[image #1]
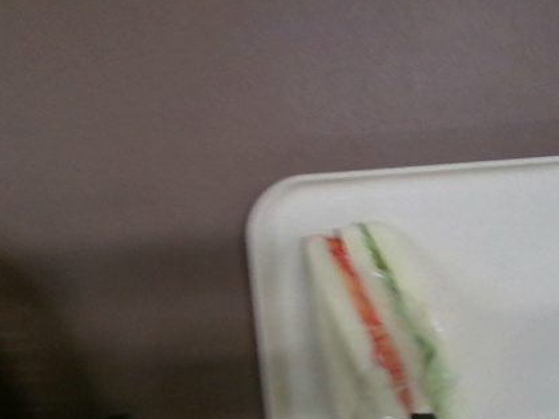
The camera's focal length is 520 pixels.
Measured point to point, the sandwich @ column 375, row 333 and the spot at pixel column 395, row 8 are 0.180 metres apart.
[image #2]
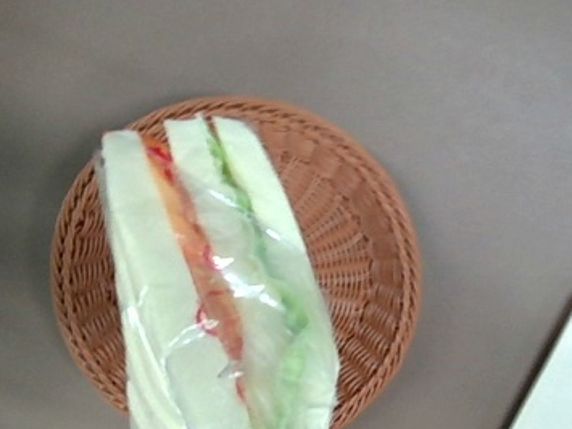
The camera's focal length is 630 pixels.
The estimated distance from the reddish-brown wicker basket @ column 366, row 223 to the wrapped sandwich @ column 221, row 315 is 0.375 metres.
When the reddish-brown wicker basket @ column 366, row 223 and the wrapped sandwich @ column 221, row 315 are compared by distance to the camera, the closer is the wrapped sandwich.
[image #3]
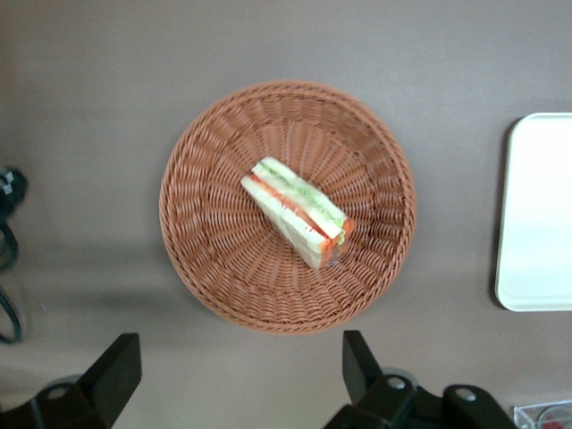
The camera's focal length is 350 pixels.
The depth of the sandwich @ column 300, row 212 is 0.345 metres.
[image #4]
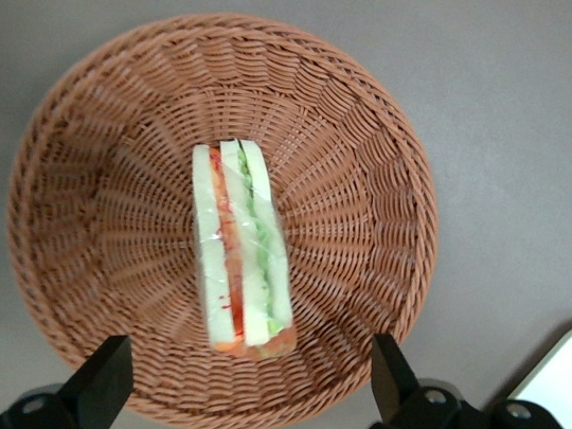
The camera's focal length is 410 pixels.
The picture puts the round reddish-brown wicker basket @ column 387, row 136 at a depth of 0.271 metres.
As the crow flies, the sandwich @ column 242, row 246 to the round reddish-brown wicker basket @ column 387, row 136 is 0.121 metres.
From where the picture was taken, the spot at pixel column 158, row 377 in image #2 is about 0.147 metres away.
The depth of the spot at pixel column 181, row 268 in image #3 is 0.398 metres.
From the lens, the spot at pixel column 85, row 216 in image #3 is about 0.442 metres away.
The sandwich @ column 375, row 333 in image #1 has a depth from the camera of 0.284 metres.
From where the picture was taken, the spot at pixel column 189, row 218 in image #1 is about 0.303 metres away.
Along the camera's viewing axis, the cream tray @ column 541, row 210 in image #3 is 0.458 metres out.
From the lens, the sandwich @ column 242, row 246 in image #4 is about 0.239 metres away.
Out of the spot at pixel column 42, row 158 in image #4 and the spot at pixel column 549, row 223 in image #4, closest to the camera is the spot at pixel column 42, row 158 in image #4.
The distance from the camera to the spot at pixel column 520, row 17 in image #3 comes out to 0.424 metres.
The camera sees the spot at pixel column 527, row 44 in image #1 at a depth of 0.286 metres.
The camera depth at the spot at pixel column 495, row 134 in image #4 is 0.316 metres.
